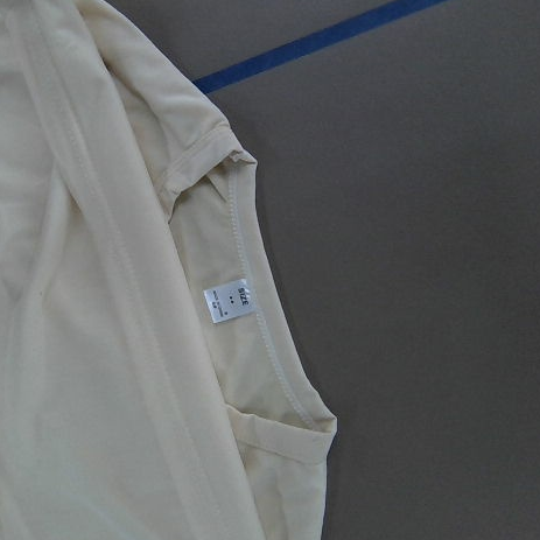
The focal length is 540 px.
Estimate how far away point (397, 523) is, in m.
0.293
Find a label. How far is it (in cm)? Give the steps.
Pixel: (230, 300)
Edge pixels: (207, 307), (252, 293)
Size in the image = √((252 - 207)² + (307 - 293)²) = 47 px
Actual size ≈ 2.8 cm
Distance from the camera = focal length × actual size / size in the image = 540 × 2.8 / 47 = 32.2 cm
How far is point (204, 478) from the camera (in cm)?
30.3
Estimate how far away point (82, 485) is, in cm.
33.3
